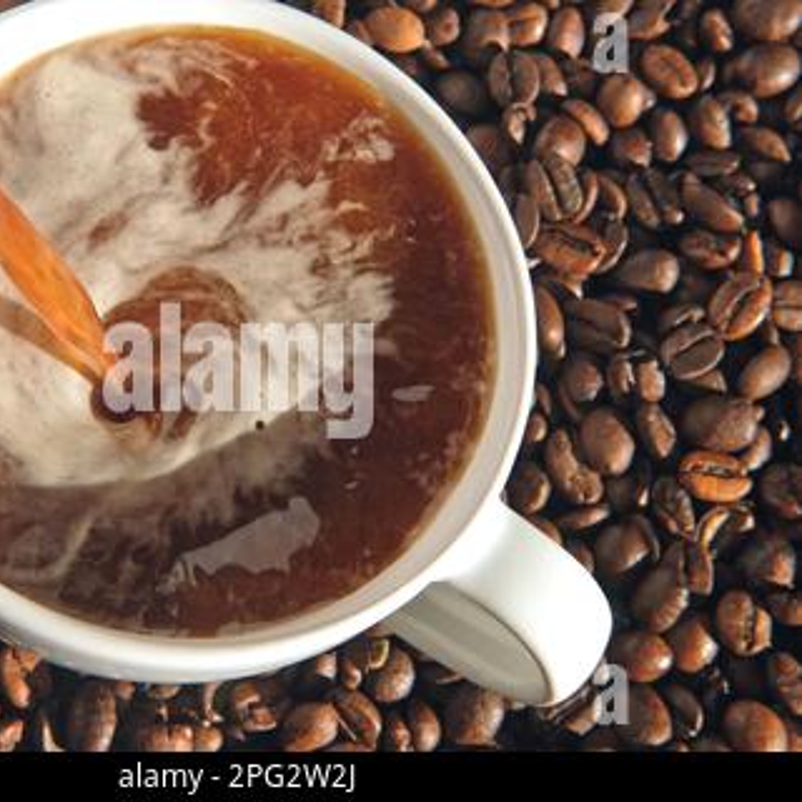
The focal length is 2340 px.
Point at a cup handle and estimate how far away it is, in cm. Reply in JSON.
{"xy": [512, 612], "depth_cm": 28.6}
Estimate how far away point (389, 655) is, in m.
0.348
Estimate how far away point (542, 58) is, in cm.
38.3
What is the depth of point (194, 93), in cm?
31.2
